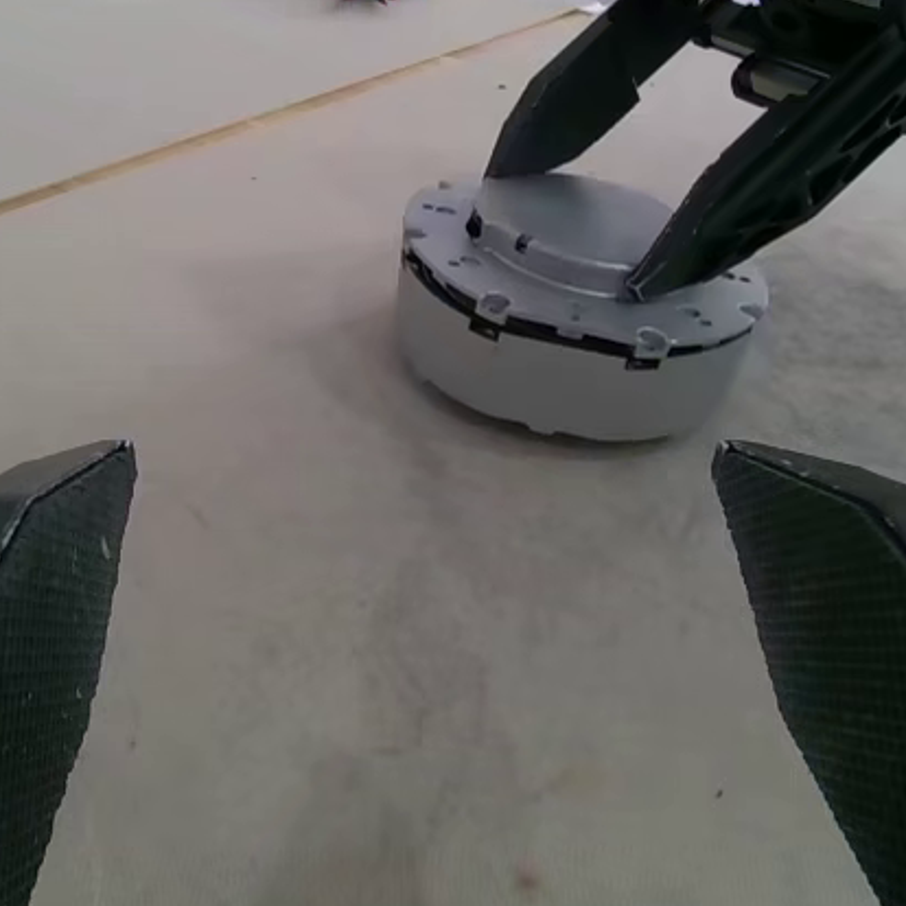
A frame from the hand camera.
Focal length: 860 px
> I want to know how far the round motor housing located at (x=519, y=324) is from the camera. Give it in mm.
197 mm.
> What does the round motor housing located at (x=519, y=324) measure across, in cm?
8.6 cm.
